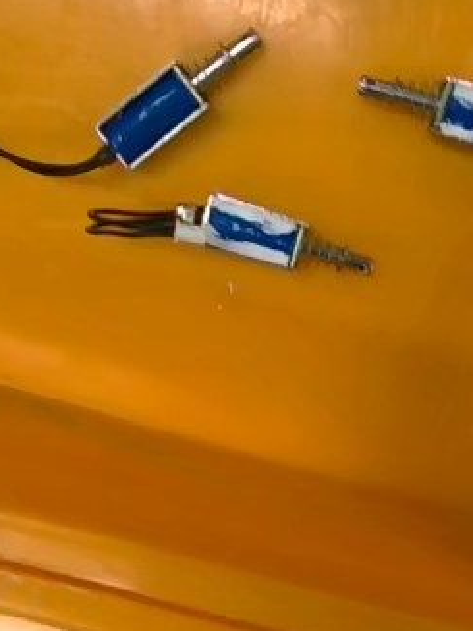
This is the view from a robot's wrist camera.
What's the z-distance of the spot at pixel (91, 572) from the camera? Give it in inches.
That's 7.8 in.
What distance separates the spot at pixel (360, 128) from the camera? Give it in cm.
I'd say 23.1 cm.
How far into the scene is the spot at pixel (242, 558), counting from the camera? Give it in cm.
Depth: 20.2 cm.
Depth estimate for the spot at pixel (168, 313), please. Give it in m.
0.248 m or so.
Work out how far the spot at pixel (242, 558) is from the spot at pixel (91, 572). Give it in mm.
About 40 mm, straight-line.
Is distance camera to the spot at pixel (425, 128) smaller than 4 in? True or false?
false
